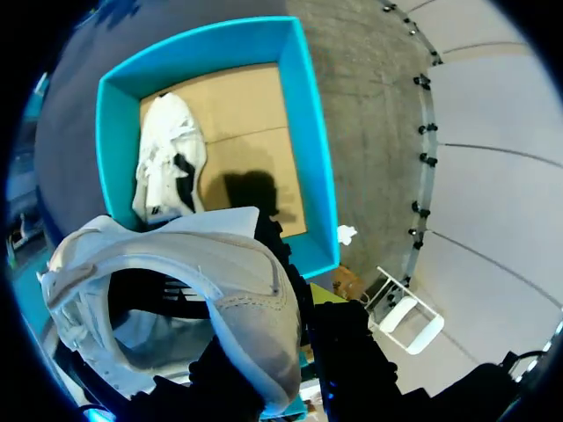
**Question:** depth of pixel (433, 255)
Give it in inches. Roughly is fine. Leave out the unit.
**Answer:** 54

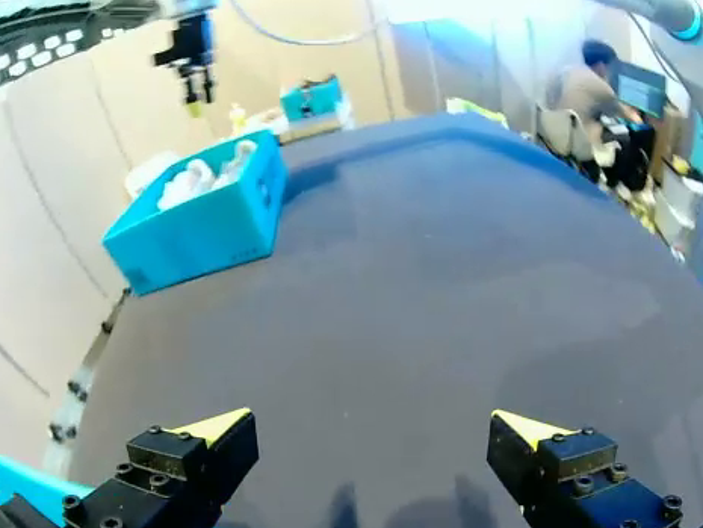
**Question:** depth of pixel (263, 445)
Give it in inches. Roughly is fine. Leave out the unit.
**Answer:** 10

